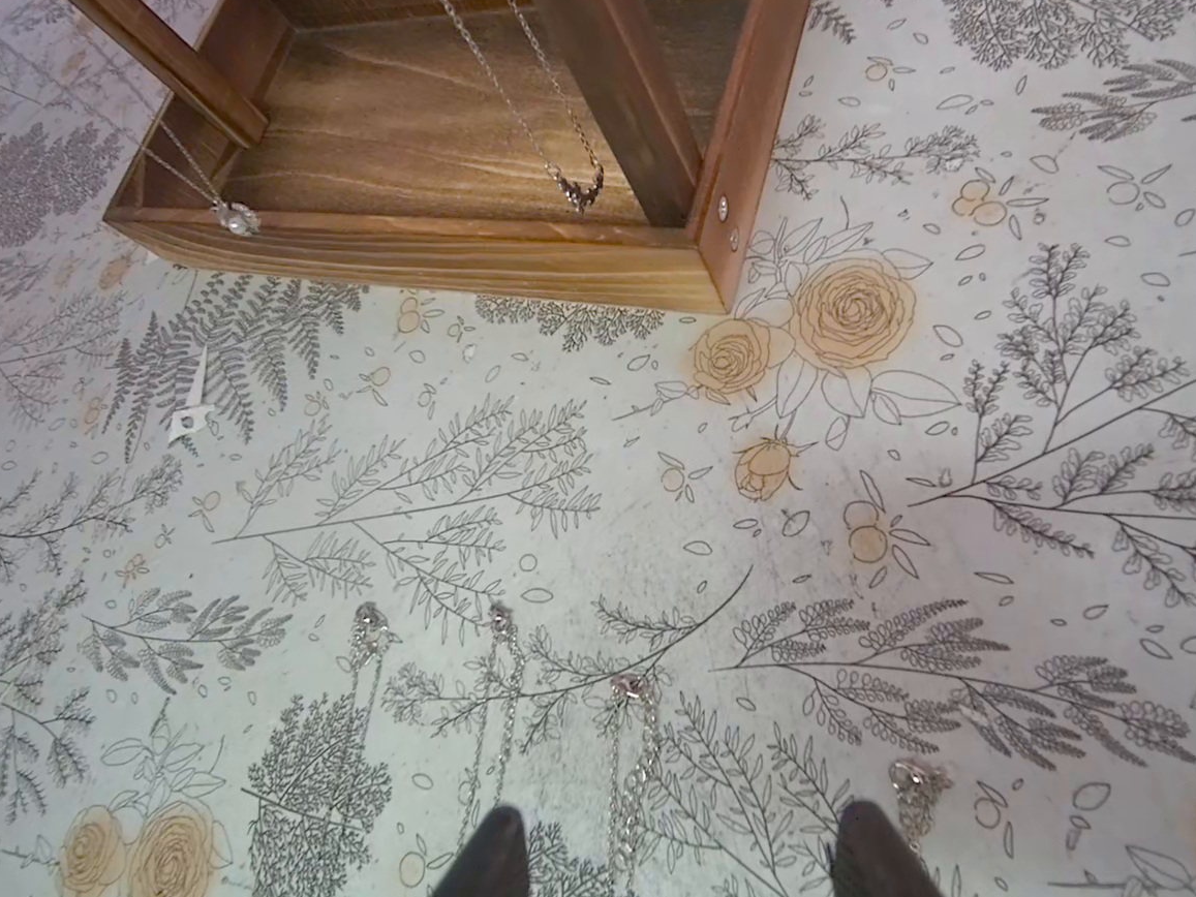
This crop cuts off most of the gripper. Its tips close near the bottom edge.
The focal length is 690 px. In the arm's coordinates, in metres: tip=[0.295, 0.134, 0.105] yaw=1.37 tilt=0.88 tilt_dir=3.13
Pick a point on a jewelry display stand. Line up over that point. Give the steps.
Jewelry display stand: pixel (333, 115)
Where the gripper would land: (756, 815)
Offset right in the image ≈ -0.195 m
Offset up in the image ≈ 0.279 m
Image right, in the arm's axes = (cos(yaw), sin(yaw)) = (cos(1.37), sin(1.37)) = (0.199, 0.980)
Image up, in the arm's axes = (-sin(yaw), cos(yaw)) = (-0.980, 0.199)
Move = offset right × image right + offset up × image up = -0.195 × (0.199, 0.980) + 0.279 × (-0.980, 0.199) = (-0.312, -0.136) m
New position = tip + move = (0.295, 0.134) + (-0.312, -0.136) = (-0.017, -0.002) m
Distance to move = √((-0.312)² + (-0.136)²) = 0.340 m
Lined up before moving (within 0.02 m)? 0.340 ≥ 0.02, so no
